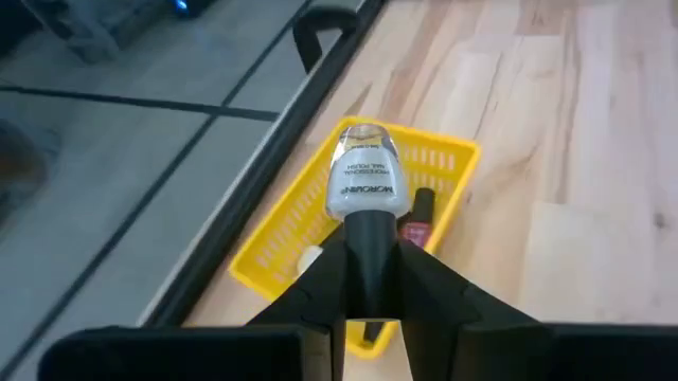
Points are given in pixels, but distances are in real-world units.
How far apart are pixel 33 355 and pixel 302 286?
1885 millimetres

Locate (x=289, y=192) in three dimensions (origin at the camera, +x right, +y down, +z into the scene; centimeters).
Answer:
(-3.7, -0.1, 24.8)

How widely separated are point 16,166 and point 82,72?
1.176m

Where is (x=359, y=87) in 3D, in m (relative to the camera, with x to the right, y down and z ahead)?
(0.021, -0.123, 0.394)

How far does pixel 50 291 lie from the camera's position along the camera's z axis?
1.549 meters

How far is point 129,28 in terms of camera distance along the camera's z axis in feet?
9.879

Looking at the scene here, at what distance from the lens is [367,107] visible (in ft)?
1.215

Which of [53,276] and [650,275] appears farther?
[53,276]

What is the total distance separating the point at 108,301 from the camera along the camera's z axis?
4.660 feet

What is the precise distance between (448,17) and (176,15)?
3547 millimetres

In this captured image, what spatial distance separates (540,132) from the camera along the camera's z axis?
0.288m

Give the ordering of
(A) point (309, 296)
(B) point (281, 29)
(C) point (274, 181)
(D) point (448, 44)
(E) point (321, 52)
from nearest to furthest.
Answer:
1. (A) point (309, 296)
2. (C) point (274, 181)
3. (D) point (448, 44)
4. (E) point (321, 52)
5. (B) point (281, 29)

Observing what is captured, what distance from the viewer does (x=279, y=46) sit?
7.505 feet

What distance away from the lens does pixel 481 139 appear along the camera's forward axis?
30.2cm

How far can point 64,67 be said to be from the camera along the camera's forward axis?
316.8cm

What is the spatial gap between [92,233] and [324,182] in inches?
74.95

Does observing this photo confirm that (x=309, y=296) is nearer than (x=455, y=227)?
Yes

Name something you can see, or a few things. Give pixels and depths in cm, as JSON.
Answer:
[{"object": "white nail polish bottle", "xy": [364, 182], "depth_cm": 10.4}, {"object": "red bottle", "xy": [420, 220], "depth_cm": 25.0}]
